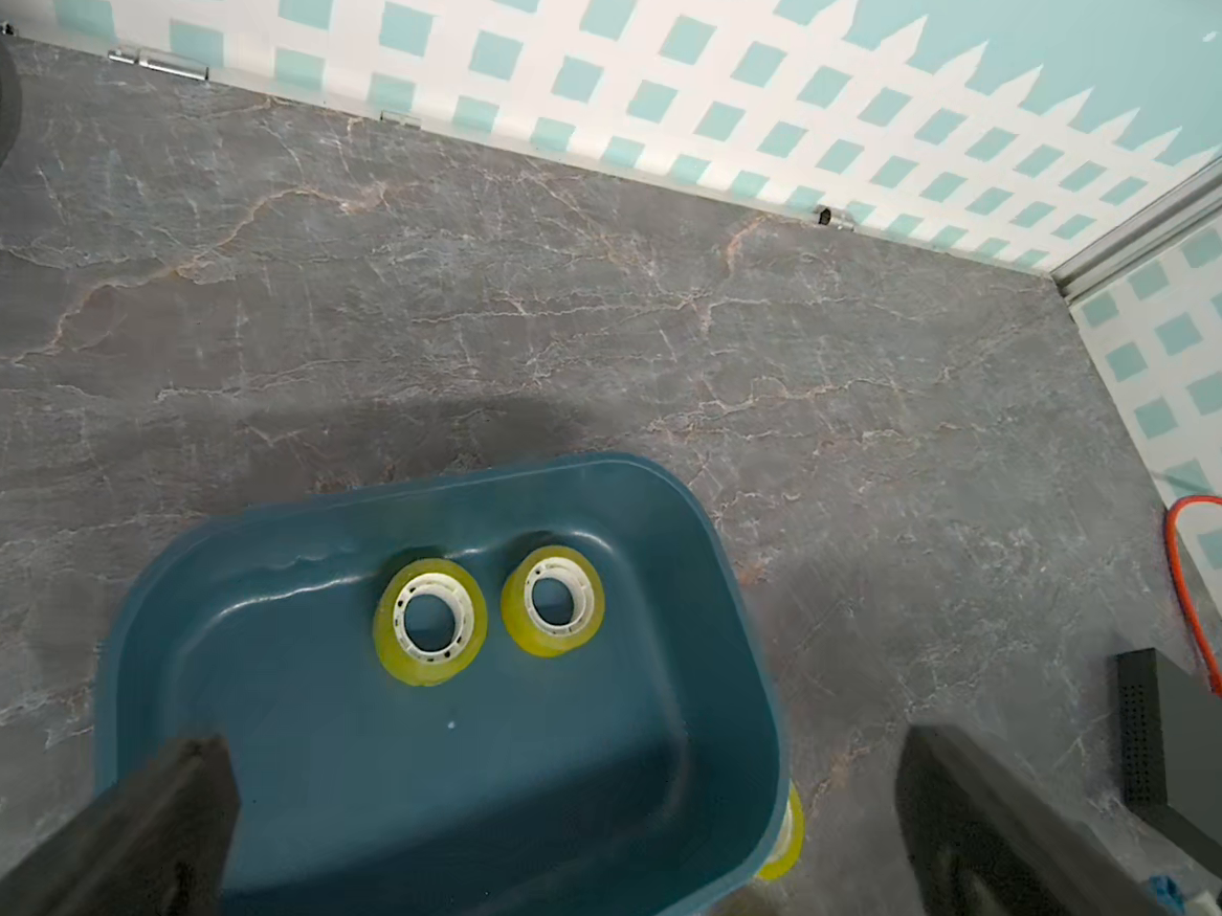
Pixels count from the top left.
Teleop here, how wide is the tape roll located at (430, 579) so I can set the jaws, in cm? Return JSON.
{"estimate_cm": 4.9}
